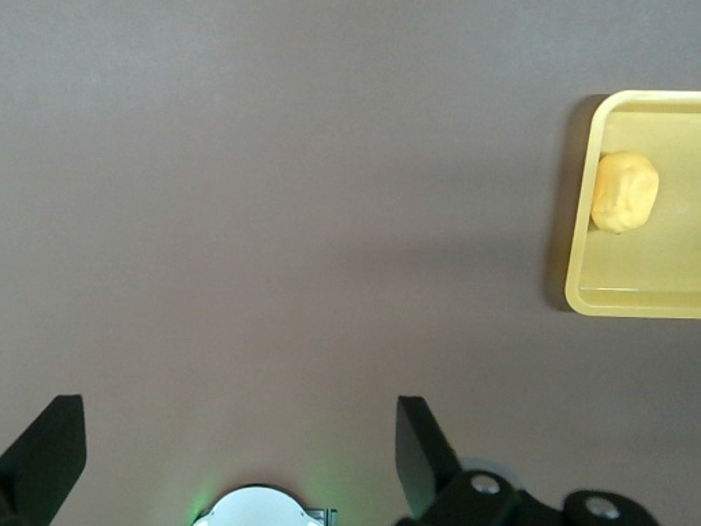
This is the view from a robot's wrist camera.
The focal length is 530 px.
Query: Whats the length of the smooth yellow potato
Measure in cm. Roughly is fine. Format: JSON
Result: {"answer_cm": 9}
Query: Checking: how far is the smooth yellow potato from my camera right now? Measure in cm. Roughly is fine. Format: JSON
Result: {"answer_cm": 58}
